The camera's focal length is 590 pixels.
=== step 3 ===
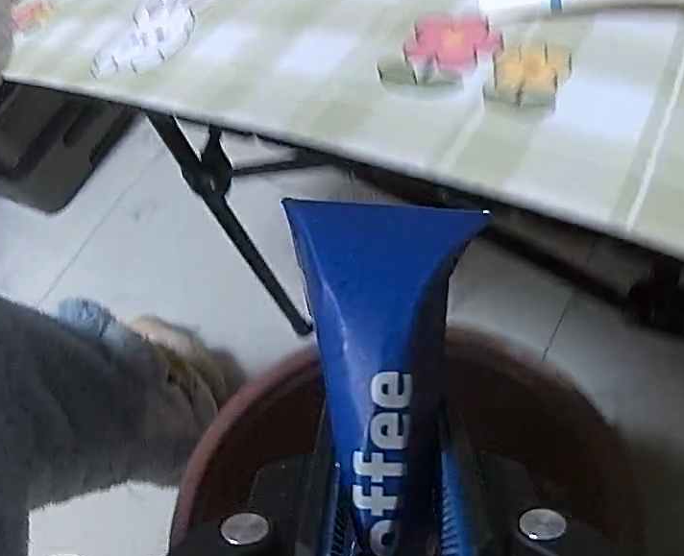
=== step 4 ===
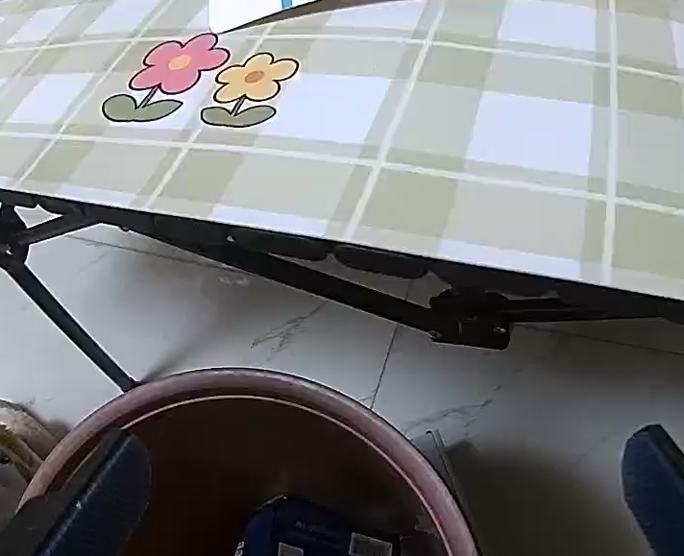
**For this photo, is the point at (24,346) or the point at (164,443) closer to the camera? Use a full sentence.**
Between the point at (24,346) and the point at (164,443), the one closer to the camera is the point at (164,443).

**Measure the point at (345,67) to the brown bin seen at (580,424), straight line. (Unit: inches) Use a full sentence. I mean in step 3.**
A straight line from the point at (345,67) to the brown bin seen at (580,424) would be 8.4 in long.

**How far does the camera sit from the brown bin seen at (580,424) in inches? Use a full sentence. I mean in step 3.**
Looking through the camera, the brown bin seen at (580,424) is about 11.3 in away.

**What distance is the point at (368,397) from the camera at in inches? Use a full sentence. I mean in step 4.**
The z-distance from the camera to the point at (368,397) is 26.0 in.

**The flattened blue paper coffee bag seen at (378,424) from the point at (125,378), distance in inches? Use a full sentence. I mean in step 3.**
The flattened blue paper coffee bag seen at (378,424) and the point at (125,378) are 17.5 in apart.

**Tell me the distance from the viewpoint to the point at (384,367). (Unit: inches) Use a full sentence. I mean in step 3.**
In camera coordinates, the point at (384,367) has a depth of 3.8 in.

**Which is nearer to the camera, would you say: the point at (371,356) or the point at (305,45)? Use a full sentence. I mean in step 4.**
Of the point at (371,356) and the point at (305,45), the shallower in depth is the point at (305,45).

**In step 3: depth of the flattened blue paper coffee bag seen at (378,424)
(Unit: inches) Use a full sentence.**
The camera sees the flattened blue paper coffee bag seen at (378,424) at a depth of 3.7 in.

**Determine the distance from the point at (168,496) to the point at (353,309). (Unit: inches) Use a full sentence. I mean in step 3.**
The real-world distance between the point at (168,496) and the point at (353,309) is approximately 28.4 in.

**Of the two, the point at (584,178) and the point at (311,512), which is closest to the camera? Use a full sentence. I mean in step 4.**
For the point at (584,178) versus the point at (311,512), closer to the camera is the point at (584,178).

